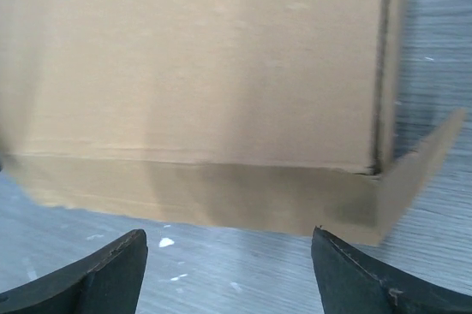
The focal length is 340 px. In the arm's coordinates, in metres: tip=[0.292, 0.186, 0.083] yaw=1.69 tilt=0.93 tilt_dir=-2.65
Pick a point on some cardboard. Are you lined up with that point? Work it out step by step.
Cardboard: at (223, 105)
Going straight down, the gripper lands at: (259, 225)
Offset right in the picture ≈ -0.003 m
Offset up in the picture ≈ 0.058 m
Picture right, in the arm's axes = (cos(yaw), sin(yaw)) = (cos(1.69), sin(1.69)) = (-0.119, 0.993)
Picture up, in the arm's axes = (-sin(yaw), cos(yaw)) = (-0.993, -0.119)
Move = offset right × picture right + offset up × picture up = -0.003 × (-0.119, 0.993) + 0.058 × (-0.993, -0.119) = (-0.057, -0.010) m
Goal = tip + move = (0.292, 0.186) + (-0.057, -0.010) = (0.235, 0.176) m
Distance to move = √((-0.057)² + (-0.010)²) = 0.058 m
Lined up (within 0.02 m)? 0.058 ≥ 0.02, so no
